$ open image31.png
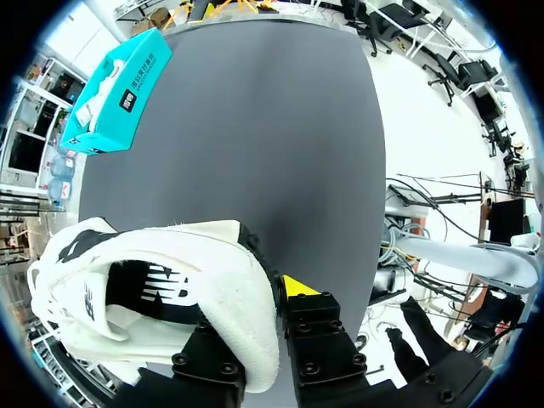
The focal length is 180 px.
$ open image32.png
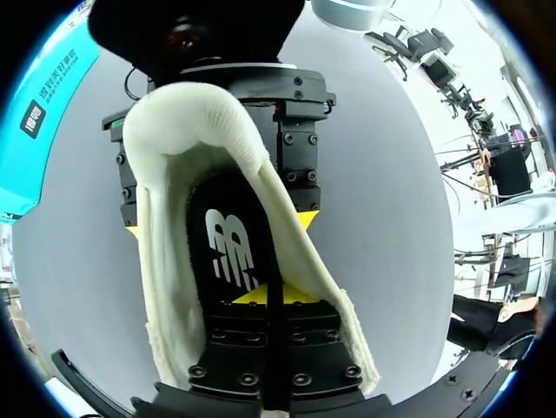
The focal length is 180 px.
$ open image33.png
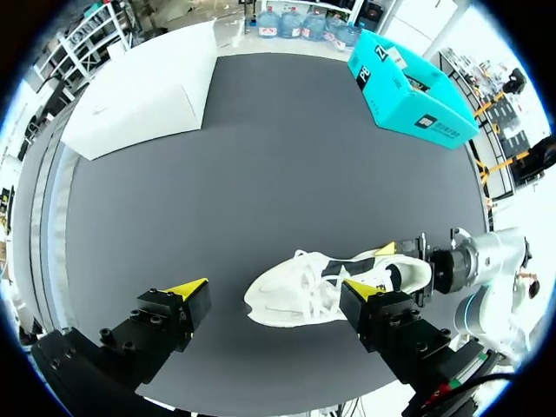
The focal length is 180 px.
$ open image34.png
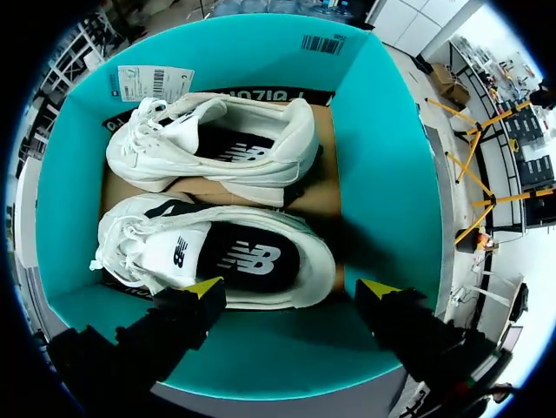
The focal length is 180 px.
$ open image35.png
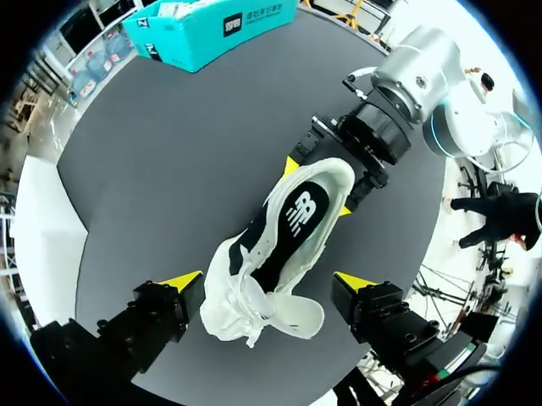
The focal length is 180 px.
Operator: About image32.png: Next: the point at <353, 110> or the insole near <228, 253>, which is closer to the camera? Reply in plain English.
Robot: The insole near <228, 253> is nearer the lens.
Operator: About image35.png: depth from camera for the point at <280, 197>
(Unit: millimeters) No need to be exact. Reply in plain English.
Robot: 199 mm from the camera.
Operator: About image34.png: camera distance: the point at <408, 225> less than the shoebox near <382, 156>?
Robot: yes
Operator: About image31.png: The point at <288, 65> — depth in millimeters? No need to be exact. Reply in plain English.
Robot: 384 mm.
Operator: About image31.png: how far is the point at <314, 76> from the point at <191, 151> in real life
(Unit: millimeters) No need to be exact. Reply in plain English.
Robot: roughly 379 mm
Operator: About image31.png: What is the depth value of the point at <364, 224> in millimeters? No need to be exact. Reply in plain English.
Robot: The camera is 366 mm from the point at <364, 224>.
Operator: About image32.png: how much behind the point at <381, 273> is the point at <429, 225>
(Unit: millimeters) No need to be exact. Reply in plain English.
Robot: Just about 27 mm.
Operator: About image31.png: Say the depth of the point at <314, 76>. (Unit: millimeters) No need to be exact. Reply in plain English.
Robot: Around 381 mm.
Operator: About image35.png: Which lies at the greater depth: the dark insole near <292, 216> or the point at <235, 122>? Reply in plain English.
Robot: The point at <235, 122> is further away.
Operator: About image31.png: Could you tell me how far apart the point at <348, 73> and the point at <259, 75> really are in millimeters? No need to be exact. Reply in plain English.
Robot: It comes to 264 mm.
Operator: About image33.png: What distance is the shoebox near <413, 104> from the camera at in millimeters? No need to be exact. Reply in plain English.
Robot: Its depth is about 258 mm.
